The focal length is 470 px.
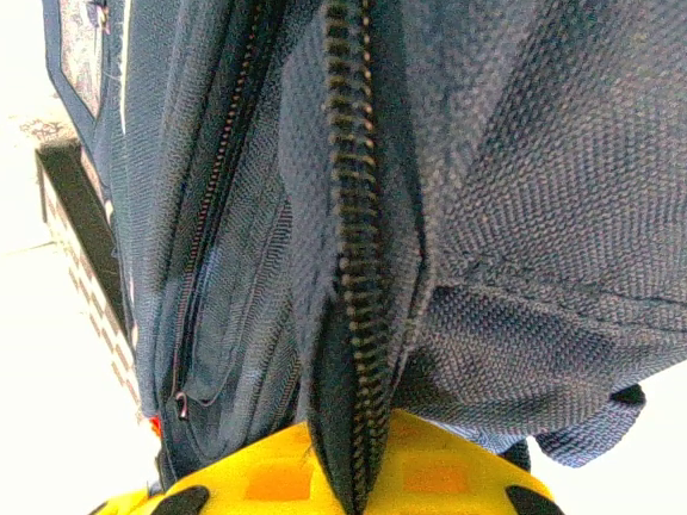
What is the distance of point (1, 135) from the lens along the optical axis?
561 millimetres

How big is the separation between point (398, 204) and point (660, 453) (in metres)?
0.166

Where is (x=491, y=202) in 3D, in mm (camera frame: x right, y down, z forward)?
(21, -8, 65)

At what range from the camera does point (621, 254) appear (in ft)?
0.230

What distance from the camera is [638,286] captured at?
0.073 m

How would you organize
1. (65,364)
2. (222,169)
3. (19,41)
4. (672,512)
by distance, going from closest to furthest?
(222,169)
(672,512)
(19,41)
(65,364)

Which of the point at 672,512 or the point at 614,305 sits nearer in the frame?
the point at 614,305

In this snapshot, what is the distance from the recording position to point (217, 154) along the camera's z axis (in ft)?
0.324

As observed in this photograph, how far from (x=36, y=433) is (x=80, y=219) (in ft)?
1.227

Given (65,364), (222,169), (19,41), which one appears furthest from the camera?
(65,364)

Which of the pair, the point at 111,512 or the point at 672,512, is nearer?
the point at 672,512

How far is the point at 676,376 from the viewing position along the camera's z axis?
15.1 cm

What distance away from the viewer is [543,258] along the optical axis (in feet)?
0.231

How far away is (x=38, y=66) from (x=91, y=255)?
0.711 feet

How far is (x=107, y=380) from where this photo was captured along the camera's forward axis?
0.793m

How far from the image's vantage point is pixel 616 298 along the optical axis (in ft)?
0.240

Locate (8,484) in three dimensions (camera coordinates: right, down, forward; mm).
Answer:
(-486, 331, 679)

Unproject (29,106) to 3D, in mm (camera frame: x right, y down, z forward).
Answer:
(-365, -175, 542)

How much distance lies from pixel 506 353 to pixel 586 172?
0.104 ft

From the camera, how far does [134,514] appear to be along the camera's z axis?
0.228 metres

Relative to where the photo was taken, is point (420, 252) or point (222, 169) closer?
point (420, 252)

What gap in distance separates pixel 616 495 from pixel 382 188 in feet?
0.622

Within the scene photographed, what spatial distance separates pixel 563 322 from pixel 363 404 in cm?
3.6
